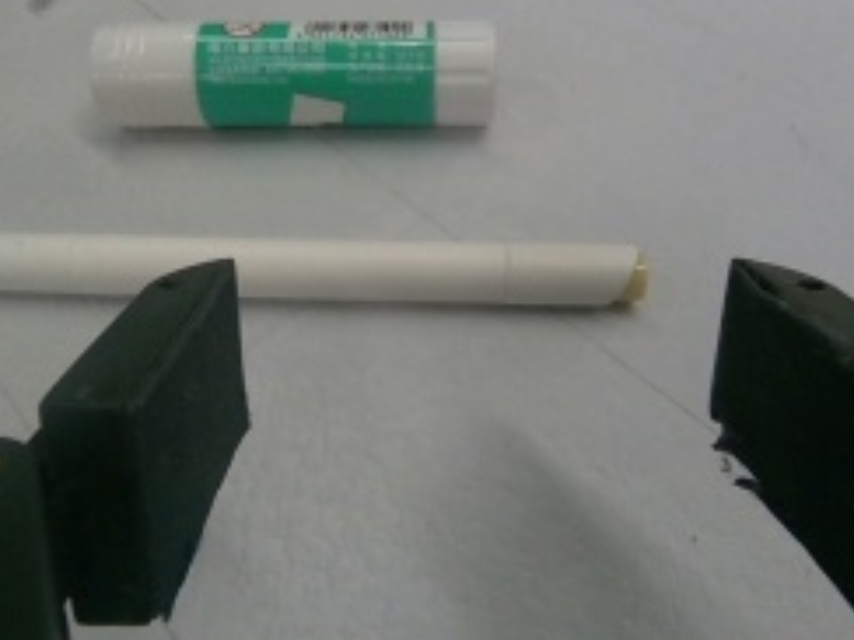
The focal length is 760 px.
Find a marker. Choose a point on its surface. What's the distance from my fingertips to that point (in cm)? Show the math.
Where the fingertips would meet: at (471, 312), depth ≈ 11.2 cm
Marker: at (292, 271), depth ≈ 15.9 cm
Ahead = object depth − fingertip depth = 15.9 − 11.2 = 4.7 cm
Right of the fingertips ≈ -3.4 cm
Down from the fingertips ≈ -0.6 cm
Total distance = √(ahead² + right² + down²) = √(4.7² + (-3.4)² + (-0.6)²) = 5.8 cm
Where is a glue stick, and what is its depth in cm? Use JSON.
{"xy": [292, 78], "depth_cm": 18.1}
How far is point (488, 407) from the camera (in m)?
0.149
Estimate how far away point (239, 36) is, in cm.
18.2
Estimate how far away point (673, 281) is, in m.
0.166
